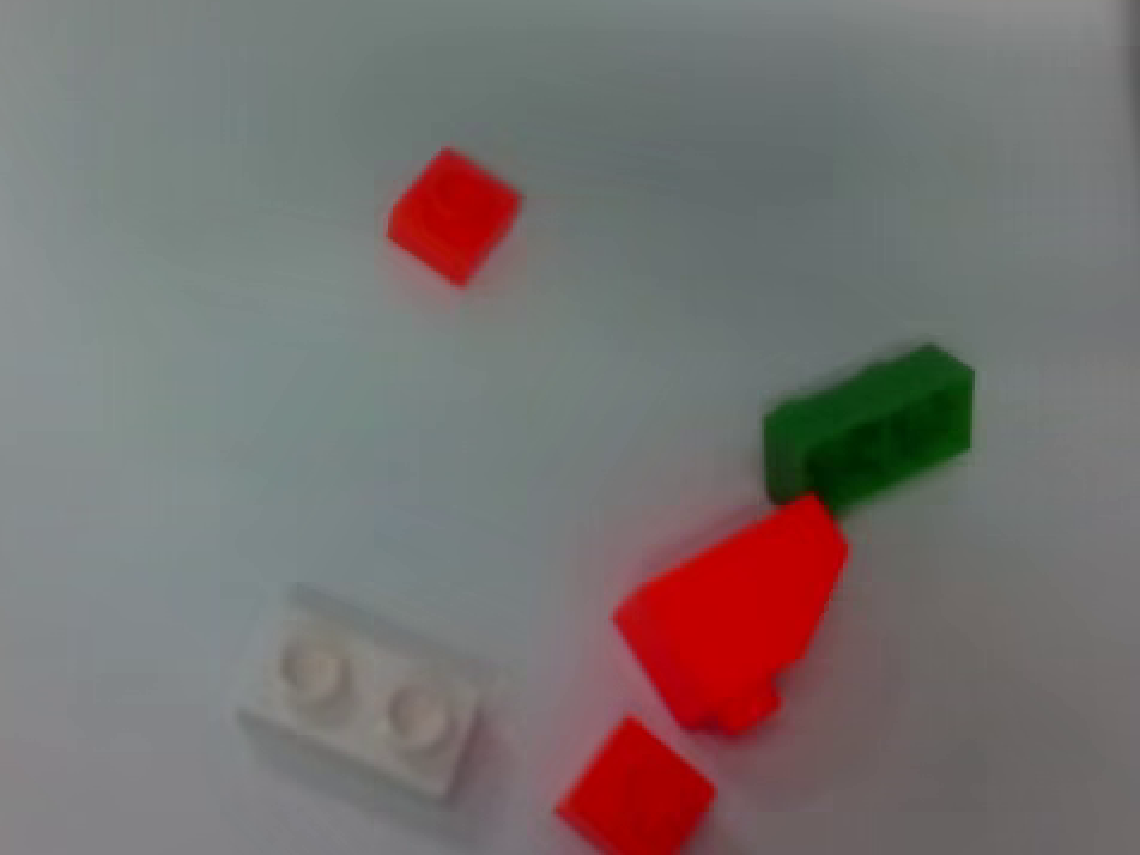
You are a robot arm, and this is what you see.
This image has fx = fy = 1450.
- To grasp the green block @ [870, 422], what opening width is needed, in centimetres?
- Around 1.8 centimetres
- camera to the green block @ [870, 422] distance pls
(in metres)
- Around 0.217 metres
